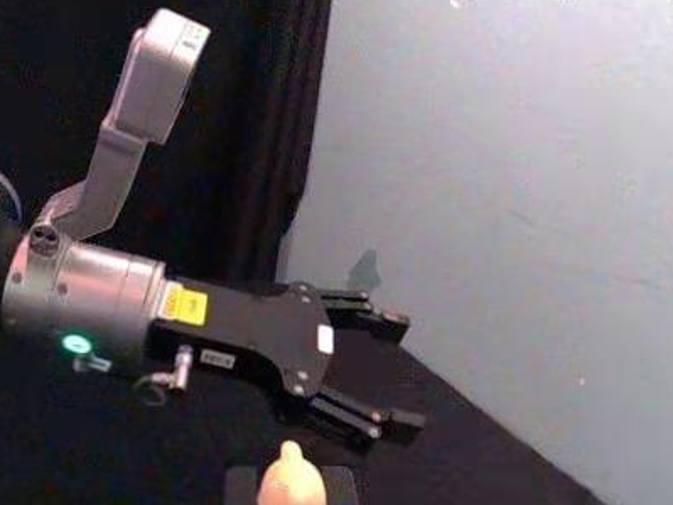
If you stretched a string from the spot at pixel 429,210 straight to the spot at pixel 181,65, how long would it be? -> ~52.4 cm
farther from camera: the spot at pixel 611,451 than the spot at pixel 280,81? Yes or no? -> no
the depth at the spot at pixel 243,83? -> ~95.6 cm
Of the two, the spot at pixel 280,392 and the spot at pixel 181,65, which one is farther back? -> the spot at pixel 280,392
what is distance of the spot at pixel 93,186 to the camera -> ~29.0 cm
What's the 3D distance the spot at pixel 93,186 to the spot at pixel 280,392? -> ~13.5 cm
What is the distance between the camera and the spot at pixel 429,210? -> ~74.7 cm
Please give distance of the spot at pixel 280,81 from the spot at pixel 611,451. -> ~63.8 cm
